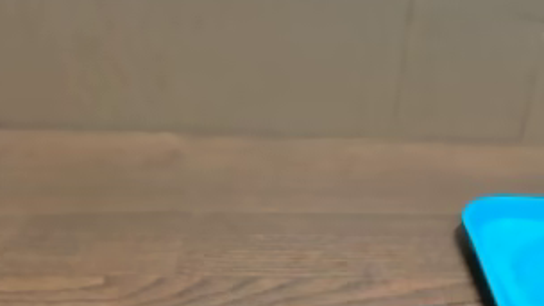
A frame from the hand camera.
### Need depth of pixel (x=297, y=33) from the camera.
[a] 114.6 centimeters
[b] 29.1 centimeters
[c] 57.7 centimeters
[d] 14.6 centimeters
c

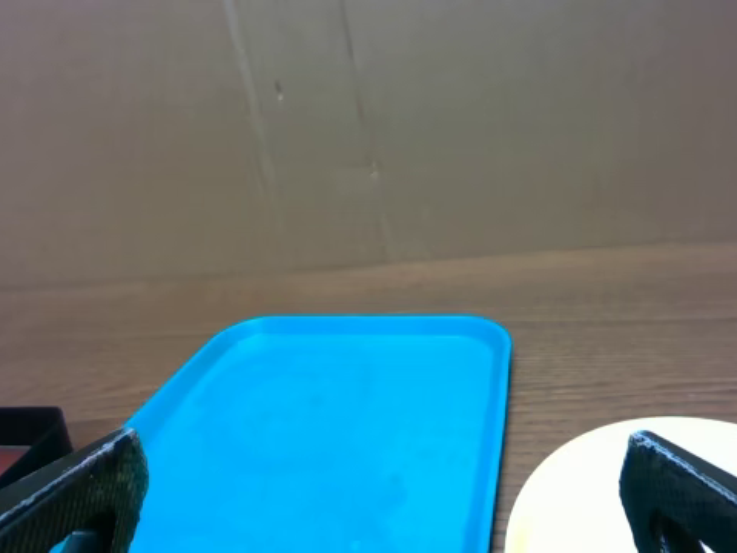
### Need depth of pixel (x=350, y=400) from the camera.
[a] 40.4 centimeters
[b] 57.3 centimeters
a

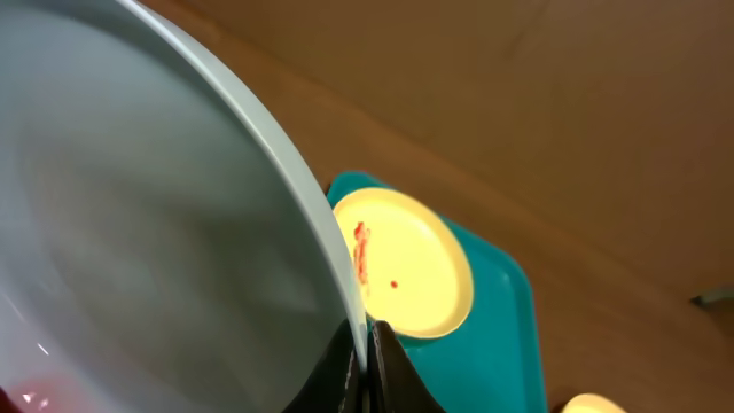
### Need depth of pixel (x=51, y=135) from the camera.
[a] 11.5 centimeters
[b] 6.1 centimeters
a

